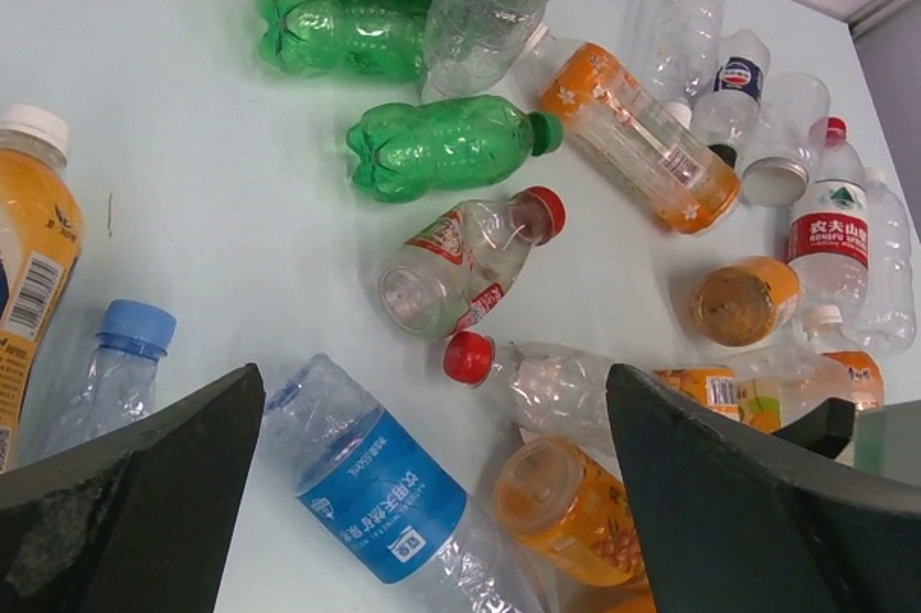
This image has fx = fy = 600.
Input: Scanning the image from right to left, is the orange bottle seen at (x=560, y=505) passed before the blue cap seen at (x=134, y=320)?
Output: yes
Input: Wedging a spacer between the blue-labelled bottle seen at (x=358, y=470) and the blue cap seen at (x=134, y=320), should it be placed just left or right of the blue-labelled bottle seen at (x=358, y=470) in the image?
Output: left
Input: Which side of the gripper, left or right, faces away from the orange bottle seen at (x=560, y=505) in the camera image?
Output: left
